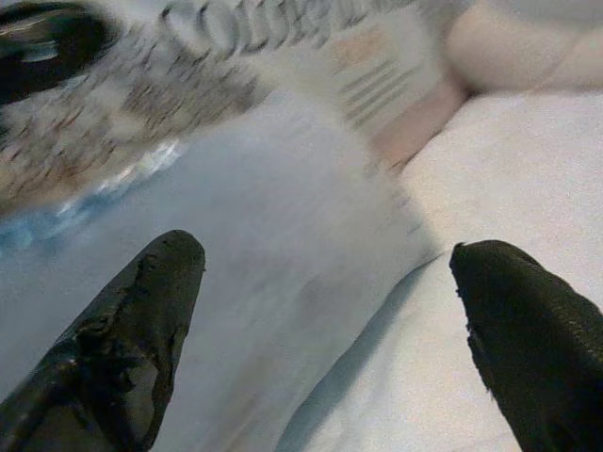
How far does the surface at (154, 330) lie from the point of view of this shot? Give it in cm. 7.1
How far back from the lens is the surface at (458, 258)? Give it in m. 0.100
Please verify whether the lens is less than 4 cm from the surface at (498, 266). No
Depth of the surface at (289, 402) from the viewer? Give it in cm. 24.5
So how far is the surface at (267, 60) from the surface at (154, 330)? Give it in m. 0.446
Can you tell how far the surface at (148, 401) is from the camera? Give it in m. 0.067
